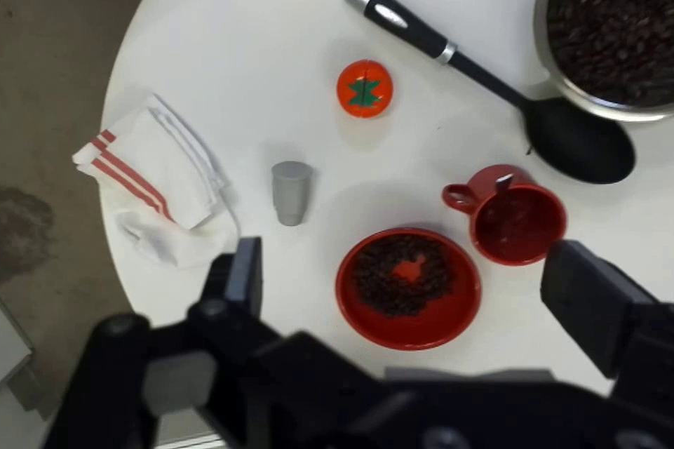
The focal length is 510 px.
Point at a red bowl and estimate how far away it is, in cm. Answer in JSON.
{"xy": [417, 332], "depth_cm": 60.1}
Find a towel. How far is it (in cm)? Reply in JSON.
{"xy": [146, 158], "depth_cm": 60.1}
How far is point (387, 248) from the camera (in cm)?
60.2
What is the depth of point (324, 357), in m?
0.09
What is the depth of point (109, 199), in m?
0.65
